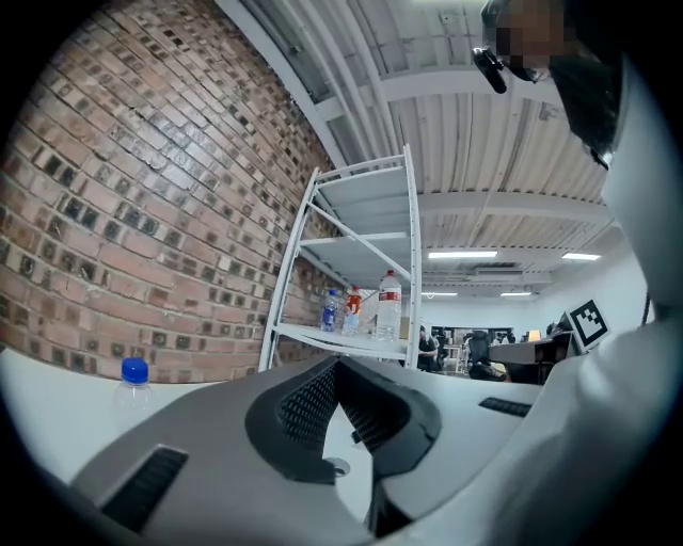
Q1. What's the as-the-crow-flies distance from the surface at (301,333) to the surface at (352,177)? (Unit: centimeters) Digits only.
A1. 86.9

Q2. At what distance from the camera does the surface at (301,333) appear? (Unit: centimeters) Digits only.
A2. 62.8

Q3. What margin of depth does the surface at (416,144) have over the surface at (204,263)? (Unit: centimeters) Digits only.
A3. 101.2

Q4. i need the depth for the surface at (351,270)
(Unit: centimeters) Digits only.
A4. 113.4

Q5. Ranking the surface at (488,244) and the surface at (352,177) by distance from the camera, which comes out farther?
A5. surface at (488,244)

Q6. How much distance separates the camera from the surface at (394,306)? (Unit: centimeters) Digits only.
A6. 70.5

